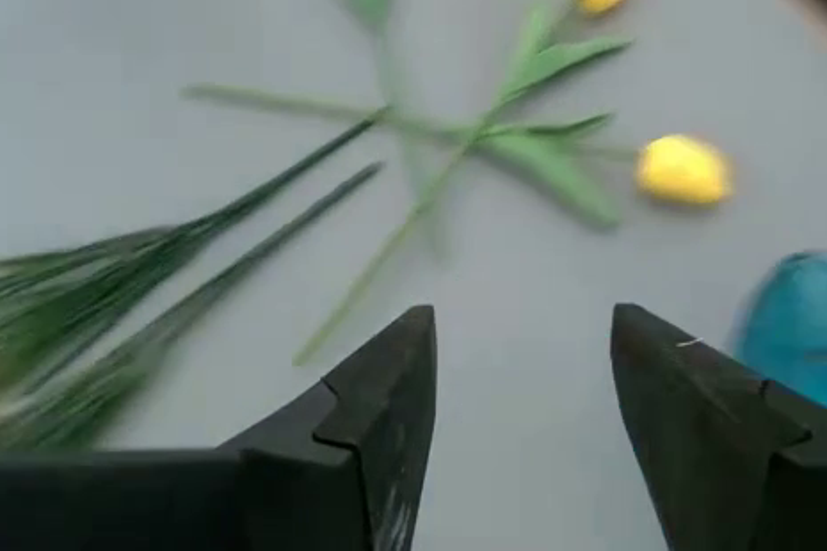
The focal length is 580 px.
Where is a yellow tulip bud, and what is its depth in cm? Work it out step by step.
Pixel: (682, 169)
Edges: (642, 156), (730, 185)
Apparent size = sqrt((730 - 642)^2 + (185 - 156)^2) = 93 px
Real size ≈ 4.9 cm
Depth = focal length * real size / apparent size = 580 * 4.9 / 93 = 30.6 cm
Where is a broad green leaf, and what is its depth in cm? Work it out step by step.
Pixel: (536, 153)
Edges: (503, 133), (616, 210)
Apparent size = sqrt((616 - 503)^2 + (210 - 133)^2) = 137 px
Real size ≈ 7.8 cm
Depth = focal length * real size / apparent size = 580 * 7.8 / 137 = 33.0 cm
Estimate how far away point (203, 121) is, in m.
0.36
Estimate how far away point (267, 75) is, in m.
0.38
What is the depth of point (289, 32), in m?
0.39
